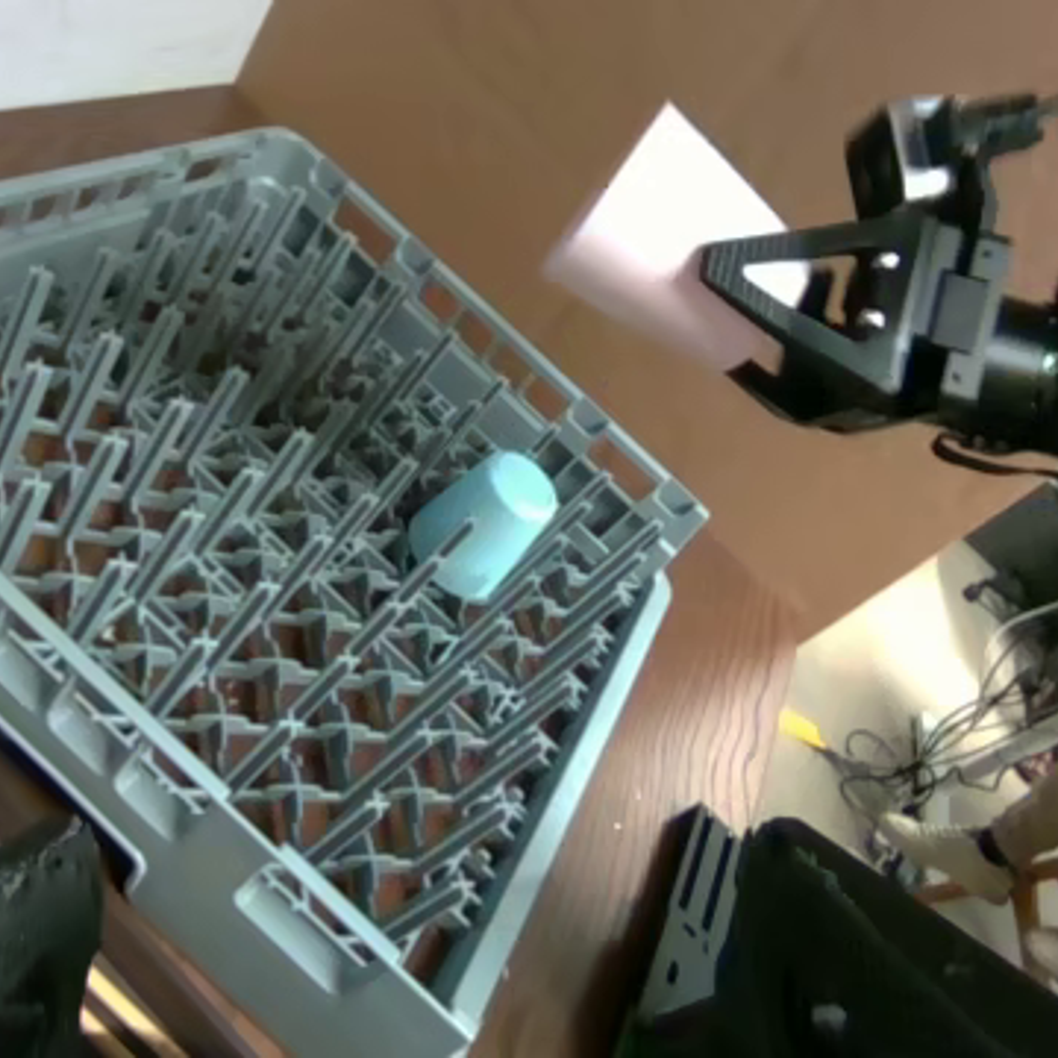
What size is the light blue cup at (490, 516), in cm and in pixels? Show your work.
Actual size ≈ 9.3 cm
Opposite edges: (440, 567), (540, 467)
Size in pixels = sqrt((540 - 440)^2 + (567 - 467)^2) = 141 px
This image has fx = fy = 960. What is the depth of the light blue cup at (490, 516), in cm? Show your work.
Depth = focal length * actual size / size in pixels = 960 * 9.3 / 141 = 63.3 cm
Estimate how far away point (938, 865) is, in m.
2.18
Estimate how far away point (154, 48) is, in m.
0.83
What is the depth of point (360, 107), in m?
0.92
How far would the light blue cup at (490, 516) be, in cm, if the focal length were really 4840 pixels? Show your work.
Depth = focal length * actual size / size in pixels = 4840 * 9.3 / 141 = 319.2 cm
